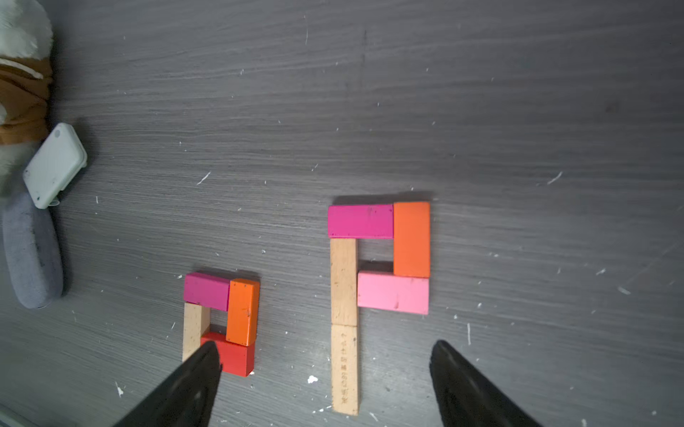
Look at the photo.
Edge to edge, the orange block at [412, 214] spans 1 in.
